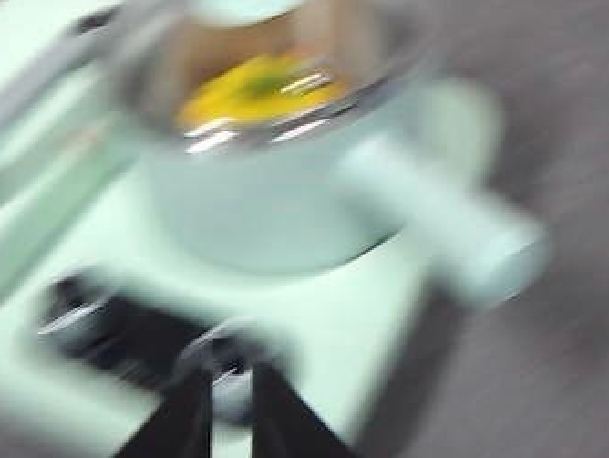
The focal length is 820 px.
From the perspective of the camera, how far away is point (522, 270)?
12.17 inches

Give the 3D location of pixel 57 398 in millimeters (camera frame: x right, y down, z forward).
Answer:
(-108, 75, 357)

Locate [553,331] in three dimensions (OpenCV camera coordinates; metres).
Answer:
(0.120, 0.049, 0.416)

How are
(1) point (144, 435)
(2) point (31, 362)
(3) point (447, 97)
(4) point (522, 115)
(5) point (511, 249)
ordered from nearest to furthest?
(1) point (144, 435) < (5) point (511, 249) < (2) point (31, 362) < (3) point (447, 97) < (4) point (522, 115)

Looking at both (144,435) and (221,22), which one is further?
(221,22)

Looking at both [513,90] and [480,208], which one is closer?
[480,208]

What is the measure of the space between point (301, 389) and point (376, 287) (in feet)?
0.20

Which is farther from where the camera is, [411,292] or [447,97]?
[447,97]

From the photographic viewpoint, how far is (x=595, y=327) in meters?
0.41

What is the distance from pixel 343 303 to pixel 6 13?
0.32 meters

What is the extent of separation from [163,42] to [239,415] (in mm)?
182

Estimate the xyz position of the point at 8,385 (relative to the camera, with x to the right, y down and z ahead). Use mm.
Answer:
(-134, 71, 365)

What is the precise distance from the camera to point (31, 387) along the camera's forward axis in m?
0.36

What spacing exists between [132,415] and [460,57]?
0.35 meters

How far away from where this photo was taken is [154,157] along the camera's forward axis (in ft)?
1.16

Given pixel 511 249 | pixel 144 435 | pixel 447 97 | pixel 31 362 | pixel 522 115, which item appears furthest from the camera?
pixel 522 115

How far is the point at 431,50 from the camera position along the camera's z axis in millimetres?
360

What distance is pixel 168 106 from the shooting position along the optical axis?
390 mm

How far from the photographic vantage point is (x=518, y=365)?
1.330 feet

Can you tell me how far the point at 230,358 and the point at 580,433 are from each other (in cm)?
16.0

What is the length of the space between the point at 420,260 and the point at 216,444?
0.13 meters

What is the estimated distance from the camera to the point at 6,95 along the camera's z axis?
0.40 metres

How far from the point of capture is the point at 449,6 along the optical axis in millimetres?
618
